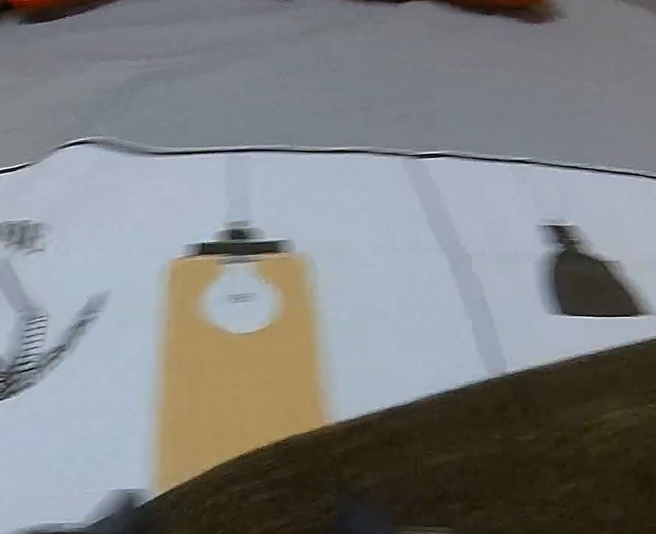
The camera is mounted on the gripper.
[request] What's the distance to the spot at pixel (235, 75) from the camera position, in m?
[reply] The spot at pixel (235, 75) sits about 0.365 meters away.
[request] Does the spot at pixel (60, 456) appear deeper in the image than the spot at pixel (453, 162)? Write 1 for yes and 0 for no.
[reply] 0
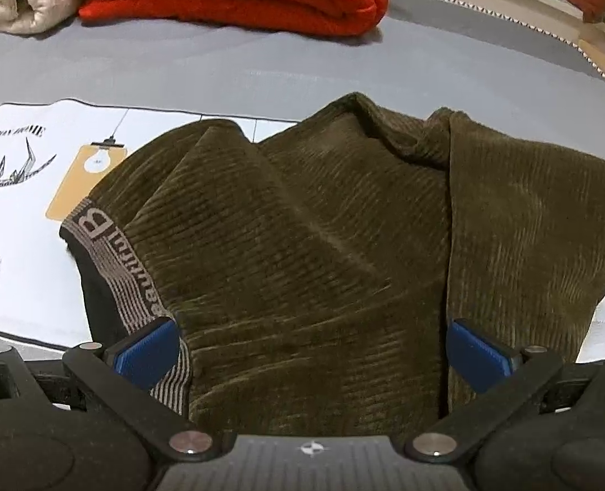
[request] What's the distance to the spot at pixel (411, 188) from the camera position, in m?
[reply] The spot at pixel (411, 188) sits about 0.366 meters away.
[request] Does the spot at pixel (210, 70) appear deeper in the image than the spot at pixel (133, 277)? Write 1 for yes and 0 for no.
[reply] 1
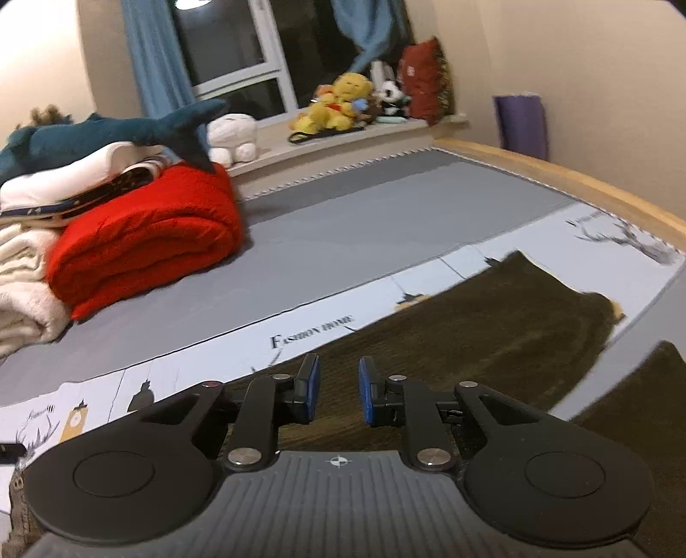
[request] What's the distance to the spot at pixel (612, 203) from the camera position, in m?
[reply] The spot at pixel (612, 203) sits about 0.502 meters away.
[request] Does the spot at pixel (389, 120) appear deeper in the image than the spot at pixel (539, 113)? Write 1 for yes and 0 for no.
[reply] 1
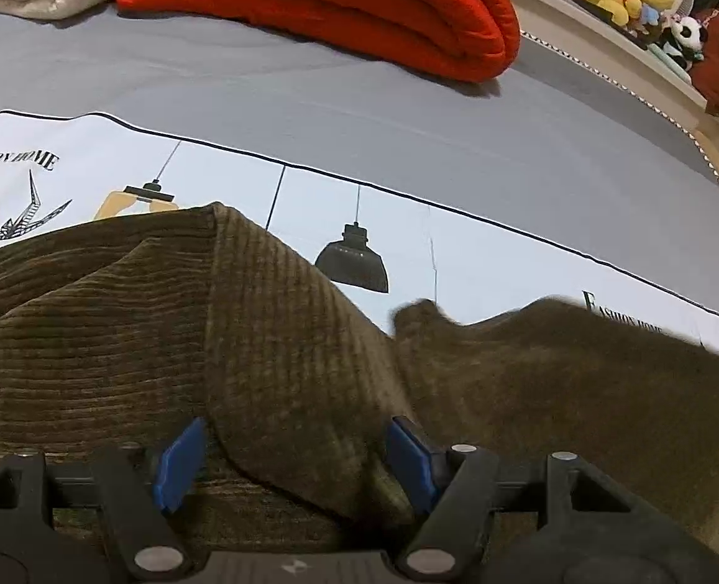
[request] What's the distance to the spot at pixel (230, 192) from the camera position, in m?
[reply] The spot at pixel (230, 192) sits about 0.345 meters away.
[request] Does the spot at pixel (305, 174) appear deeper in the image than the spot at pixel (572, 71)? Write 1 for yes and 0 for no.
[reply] 0
